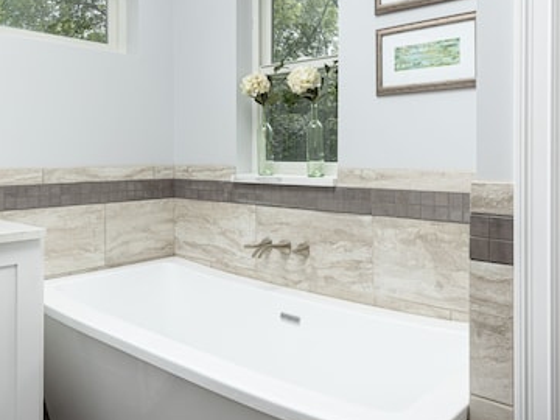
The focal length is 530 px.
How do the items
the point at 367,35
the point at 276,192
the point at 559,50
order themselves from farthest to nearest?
the point at 276,192 → the point at 367,35 → the point at 559,50

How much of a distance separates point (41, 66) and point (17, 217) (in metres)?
0.71

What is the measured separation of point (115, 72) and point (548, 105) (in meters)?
2.15

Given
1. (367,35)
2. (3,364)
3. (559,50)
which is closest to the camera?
(559,50)

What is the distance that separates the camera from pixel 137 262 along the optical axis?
2.85 m

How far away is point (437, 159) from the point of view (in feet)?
6.70

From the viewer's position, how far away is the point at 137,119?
2796 mm

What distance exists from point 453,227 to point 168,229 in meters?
1.63

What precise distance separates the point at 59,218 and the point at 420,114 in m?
1.71

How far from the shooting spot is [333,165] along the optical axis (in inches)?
98.7

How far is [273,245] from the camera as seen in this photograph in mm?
2514

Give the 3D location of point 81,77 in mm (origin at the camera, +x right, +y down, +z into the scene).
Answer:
(-990, -664, 2521)

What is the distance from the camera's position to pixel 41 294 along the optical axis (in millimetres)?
1799

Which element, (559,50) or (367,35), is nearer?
(559,50)

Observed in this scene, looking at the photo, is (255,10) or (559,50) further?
(255,10)

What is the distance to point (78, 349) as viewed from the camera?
1.96 meters

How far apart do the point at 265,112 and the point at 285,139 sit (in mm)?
200

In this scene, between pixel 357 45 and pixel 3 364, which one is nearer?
pixel 3 364

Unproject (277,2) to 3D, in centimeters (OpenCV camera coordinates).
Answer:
(-1, -111, 272)

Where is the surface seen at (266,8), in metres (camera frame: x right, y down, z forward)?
(-0.07, -1.08, 2.74)

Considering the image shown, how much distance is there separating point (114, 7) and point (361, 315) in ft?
6.80

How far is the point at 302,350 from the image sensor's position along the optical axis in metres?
2.27

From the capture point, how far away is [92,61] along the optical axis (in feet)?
8.39
